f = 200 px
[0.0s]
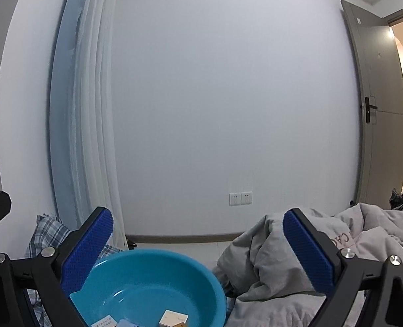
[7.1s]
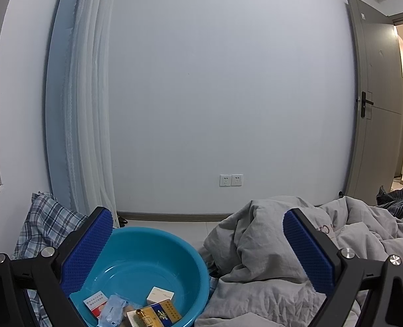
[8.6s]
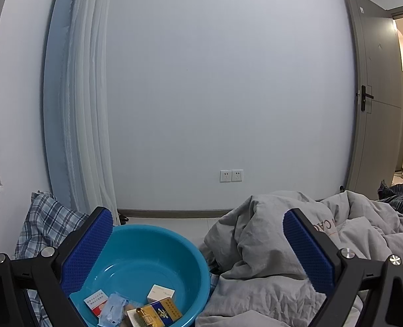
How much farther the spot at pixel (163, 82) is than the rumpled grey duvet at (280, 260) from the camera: 94 centimeters.
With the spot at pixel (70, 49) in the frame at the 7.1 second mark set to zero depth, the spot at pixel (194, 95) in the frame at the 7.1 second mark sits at 68 centimeters.
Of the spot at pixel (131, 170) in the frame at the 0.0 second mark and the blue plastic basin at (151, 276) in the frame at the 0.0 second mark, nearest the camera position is the blue plastic basin at (151, 276) in the frame at the 0.0 second mark.
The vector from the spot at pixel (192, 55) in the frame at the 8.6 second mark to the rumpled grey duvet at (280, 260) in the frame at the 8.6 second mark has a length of 128 centimeters.
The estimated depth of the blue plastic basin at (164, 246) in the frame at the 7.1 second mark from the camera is 51 centimeters.
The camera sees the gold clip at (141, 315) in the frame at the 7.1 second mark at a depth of 28 centimeters.
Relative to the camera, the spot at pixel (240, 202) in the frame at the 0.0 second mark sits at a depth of 145 centimeters.
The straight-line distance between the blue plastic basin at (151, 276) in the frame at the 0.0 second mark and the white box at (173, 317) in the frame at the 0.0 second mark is 16 centimeters.
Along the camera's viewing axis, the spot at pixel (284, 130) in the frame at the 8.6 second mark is 142 centimeters out.
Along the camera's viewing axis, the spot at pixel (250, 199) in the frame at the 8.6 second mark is 47 centimeters out.
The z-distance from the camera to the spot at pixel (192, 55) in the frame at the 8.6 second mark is 121 centimeters.
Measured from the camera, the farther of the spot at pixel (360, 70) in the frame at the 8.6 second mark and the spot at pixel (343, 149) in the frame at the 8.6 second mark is the spot at pixel (343, 149) in the frame at the 8.6 second mark.
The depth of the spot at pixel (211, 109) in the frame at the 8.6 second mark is 134 centimeters.
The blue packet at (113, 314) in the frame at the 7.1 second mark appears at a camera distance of 30 centimeters.
